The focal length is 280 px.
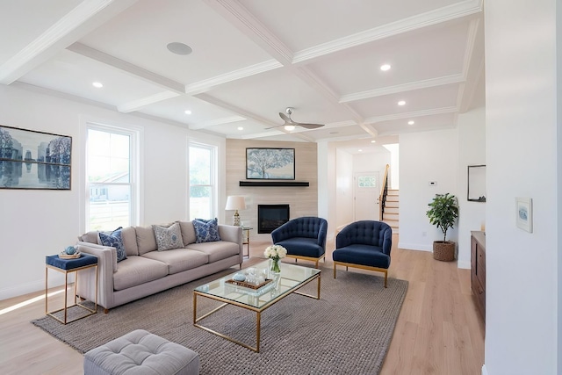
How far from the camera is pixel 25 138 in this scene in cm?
356

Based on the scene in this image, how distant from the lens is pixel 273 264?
131 inches

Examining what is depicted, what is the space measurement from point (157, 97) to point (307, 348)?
148 inches

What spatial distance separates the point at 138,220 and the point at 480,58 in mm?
5372

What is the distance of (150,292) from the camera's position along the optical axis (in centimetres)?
345

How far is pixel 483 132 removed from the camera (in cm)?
459

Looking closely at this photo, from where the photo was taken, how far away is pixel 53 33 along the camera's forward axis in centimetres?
239

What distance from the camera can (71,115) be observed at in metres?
4.04

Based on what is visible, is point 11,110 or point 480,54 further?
point 11,110

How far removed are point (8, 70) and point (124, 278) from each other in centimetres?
265

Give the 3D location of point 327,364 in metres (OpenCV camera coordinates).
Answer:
(0.37, 1.39, 2.17)

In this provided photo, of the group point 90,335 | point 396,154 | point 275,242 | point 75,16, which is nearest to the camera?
point 75,16

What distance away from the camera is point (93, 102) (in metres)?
4.25

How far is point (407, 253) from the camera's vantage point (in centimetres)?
592

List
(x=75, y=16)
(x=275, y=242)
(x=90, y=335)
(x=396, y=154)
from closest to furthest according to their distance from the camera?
(x=75, y=16), (x=90, y=335), (x=275, y=242), (x=396, y=154)

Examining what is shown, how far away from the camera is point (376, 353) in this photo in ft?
7.61

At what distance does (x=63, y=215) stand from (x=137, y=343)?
3.02 meters

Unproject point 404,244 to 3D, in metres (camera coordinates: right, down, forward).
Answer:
(2.82, 1.30, 6.33)

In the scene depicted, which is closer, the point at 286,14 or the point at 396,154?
the point at 286,14

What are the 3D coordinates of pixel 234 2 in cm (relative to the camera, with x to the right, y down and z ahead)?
(-34, -136, 204)

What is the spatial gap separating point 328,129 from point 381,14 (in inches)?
151

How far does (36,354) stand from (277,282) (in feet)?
7.11

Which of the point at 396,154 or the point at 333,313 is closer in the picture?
the point at 333,313
